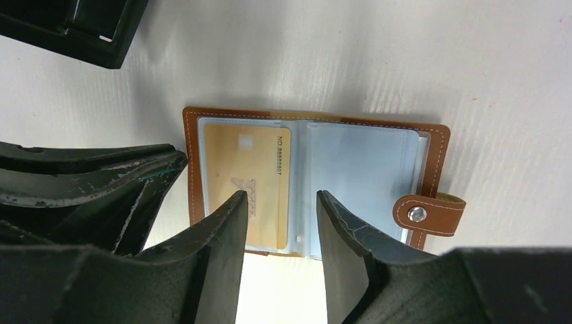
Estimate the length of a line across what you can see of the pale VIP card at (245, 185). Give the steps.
Real span ≈ 5.4 cm
Opposite edges: (207, 184), (288, 188)
Apparent span = √((288 - 207)² + (188 - 184)²) = 81 px
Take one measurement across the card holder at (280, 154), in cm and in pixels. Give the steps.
Real span ≈ 15.8 cm
Opposite edges: (189, 179), (437, 192)
Apparent span = √((437 - 189)² + (192 - 179)²) = 248 px
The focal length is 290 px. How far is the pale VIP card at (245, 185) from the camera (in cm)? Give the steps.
Distance = focal length · real span / apparent span = 290 · 5.4 / 81 = 19.3 cm
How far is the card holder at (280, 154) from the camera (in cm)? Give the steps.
Distance = focal length · real span / apparent span = 290 · 15.8 / 248 = 18.5 cm
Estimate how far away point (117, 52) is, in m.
0.15
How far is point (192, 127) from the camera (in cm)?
18.7
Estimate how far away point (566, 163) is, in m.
0.16
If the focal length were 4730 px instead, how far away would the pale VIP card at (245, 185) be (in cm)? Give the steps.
Distance = focal length · real span / apparent span = 4730 · 5.4 / 81 = 315.3 cm
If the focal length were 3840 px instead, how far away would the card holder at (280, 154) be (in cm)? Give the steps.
Distance = focal length · real span / apparent span = 3840 · 15.8 / 248 = 244.6 cm
